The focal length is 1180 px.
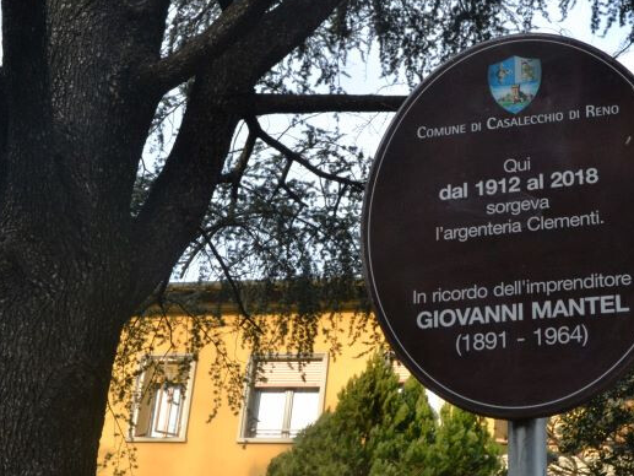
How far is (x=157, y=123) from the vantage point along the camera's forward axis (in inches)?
344

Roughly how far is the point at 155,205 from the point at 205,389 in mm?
15281

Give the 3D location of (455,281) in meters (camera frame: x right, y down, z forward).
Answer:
(0.30, 0.09, 2.52)

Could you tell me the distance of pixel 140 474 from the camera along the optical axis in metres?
20.4

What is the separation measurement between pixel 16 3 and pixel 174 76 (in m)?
0.94

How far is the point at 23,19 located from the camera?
4.78m

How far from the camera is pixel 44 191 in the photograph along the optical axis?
4.95 m

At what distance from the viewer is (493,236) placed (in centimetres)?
253

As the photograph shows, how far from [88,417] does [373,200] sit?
239 centimetres

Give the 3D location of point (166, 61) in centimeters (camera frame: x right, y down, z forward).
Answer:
(-70, -81, 545)

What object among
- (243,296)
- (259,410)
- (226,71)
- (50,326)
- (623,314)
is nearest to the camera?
(623,314)

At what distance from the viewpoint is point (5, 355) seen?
15.3 ft

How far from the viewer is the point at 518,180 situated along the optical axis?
2.56m

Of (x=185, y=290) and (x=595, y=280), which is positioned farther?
(x=185, y=290)

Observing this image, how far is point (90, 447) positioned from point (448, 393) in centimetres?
262

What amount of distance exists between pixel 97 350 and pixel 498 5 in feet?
14.6

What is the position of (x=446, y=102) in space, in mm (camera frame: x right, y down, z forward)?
(307, -320, 2776)

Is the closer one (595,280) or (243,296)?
(595,280)

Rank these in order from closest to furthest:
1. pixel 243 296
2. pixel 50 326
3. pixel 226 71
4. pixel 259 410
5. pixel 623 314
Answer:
pixel 623 314
pixel 50 326
pixel 226 71
pixel 243 296
pixel 259 410

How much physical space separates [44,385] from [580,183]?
109 inches

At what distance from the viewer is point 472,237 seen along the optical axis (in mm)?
2553

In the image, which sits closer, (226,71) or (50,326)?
(50,326)

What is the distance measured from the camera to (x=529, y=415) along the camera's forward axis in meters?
2.36
